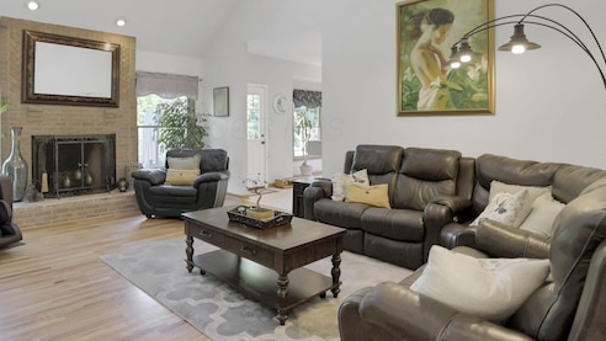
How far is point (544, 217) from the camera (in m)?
2.55
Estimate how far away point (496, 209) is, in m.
2.77
